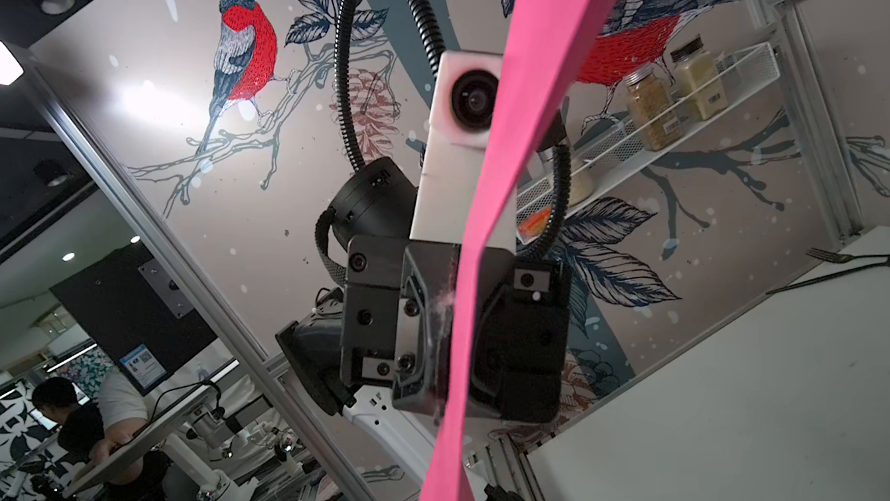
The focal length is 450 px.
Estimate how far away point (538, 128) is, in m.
0.076
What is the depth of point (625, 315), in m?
0.844
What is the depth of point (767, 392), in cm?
61.9
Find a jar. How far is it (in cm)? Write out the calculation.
Location: (649, 103)
Edge pixels: (636, 70), (665, 147)
Span in pixels = √((665 - 636)² + (147 - 70)²) = 82 px
True span ≈ 11.4 cm
Distance from the camera = focal length · true span / span in pixels = 450 · 11.4 / 82 = 62.6 cm
